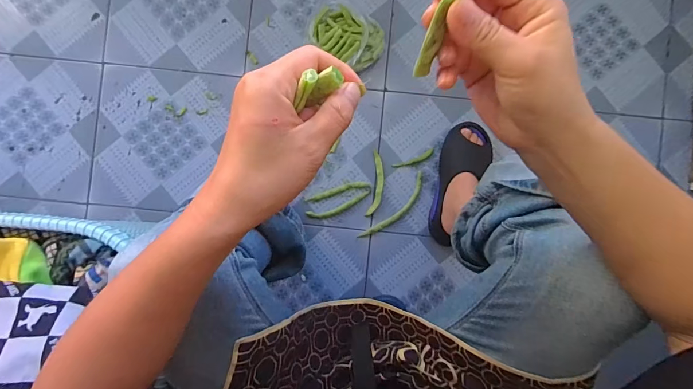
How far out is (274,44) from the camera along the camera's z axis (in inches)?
30.25

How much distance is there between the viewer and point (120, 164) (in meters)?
0.753

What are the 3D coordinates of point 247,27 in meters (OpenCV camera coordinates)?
(-0.211, -0.358, 0.769)

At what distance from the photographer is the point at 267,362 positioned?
38.9 centimetres

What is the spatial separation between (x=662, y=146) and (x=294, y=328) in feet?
2.811

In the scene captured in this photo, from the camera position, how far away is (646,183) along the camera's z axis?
0.250 metres

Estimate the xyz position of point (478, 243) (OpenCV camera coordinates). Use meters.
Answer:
(0.177, 0.066, 0.490)

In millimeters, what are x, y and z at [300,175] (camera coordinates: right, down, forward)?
(-27, -12, 215)

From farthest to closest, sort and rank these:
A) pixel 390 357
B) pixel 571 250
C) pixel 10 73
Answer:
pixel 10 73, pixel 390 357, pixel 571 250

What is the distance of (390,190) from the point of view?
77.3 cm

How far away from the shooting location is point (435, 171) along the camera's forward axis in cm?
77.2

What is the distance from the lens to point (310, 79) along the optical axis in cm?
20.6

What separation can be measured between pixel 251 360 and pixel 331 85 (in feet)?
0.949

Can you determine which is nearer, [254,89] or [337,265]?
[254,89]

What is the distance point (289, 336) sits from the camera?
41.2cm

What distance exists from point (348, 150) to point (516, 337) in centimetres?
49.9

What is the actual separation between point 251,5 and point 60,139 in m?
0.494

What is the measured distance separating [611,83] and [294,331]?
0.833 metres

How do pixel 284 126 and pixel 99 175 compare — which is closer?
pixel 284 126

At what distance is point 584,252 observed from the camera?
1.044 feet

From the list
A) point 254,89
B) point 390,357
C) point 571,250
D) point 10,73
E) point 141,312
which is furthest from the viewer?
point 10,73

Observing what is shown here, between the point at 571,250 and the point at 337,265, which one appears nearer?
the point at 571,250

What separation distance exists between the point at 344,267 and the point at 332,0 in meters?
0.561
